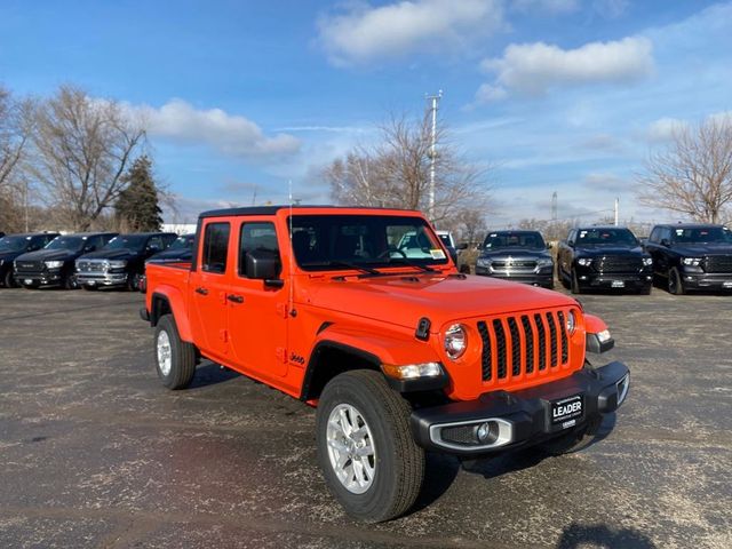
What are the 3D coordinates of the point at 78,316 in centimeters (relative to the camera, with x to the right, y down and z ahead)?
(-588, 85, 1207)

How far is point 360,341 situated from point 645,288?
1287 centimetres

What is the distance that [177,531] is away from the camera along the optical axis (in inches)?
134

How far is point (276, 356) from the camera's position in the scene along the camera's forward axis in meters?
4.42

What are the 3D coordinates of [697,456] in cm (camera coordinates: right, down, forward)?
(247, 136, 441)

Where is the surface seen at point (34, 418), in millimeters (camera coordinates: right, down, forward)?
(-3056, 1325, 5445)

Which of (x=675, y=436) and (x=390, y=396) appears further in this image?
(x=675, y=436)

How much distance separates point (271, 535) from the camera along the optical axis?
3.34 metres

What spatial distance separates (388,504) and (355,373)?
75cm

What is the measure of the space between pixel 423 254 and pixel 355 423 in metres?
1.94

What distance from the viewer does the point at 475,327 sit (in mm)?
3379

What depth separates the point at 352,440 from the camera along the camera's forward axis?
356cm

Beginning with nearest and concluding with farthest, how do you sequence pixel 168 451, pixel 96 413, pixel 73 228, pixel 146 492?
pixel 146 492, pixel 168 451, pixel 96 413, pixel 73 228

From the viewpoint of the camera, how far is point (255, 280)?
15.3 feet

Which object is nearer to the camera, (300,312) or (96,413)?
(300,312)

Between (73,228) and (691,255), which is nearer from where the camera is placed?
(691,255)

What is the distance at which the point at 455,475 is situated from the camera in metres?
4.14

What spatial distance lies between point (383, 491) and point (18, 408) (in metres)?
4.25

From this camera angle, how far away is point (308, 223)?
465cm

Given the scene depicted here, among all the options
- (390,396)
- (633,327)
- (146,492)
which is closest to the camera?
(390,396)

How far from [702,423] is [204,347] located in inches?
179

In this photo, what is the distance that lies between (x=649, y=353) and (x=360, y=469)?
19.1 ft

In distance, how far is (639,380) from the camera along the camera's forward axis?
656cm
